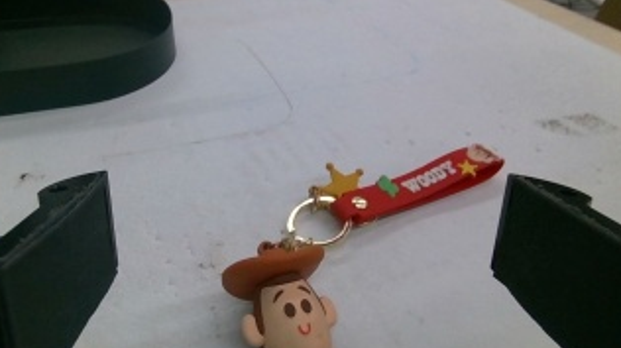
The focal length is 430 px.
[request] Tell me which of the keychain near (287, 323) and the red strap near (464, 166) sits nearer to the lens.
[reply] Pretty sure it's the keychain.
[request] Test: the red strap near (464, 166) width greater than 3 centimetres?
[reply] No
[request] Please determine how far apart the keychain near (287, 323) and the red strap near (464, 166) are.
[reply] About 140 millimetres, straight-line.
